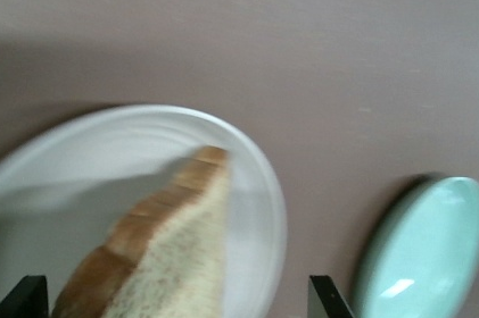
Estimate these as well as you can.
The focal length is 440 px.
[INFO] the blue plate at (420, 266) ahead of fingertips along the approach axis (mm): 291
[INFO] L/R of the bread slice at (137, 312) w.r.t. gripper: left
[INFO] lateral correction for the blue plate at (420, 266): right
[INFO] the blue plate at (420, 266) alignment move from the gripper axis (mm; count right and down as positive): (236, 120)
